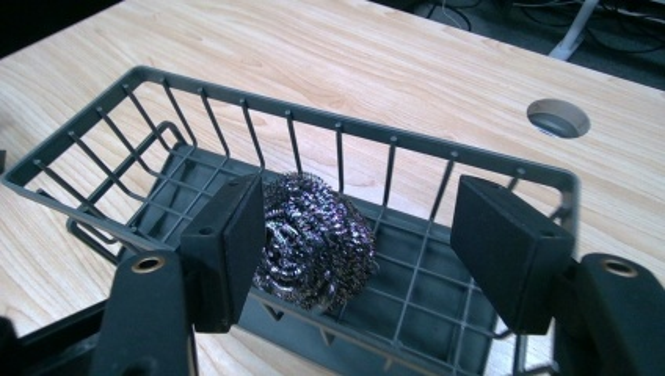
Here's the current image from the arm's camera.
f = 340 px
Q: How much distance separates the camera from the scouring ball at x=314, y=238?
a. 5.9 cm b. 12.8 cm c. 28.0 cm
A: b
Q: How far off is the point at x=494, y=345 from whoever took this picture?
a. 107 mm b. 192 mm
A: b
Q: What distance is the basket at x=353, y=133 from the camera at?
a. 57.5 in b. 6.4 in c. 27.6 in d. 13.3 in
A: b
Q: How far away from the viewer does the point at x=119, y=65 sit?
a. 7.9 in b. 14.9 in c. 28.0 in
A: b
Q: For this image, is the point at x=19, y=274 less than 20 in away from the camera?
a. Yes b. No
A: a
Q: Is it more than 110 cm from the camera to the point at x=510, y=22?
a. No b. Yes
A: b
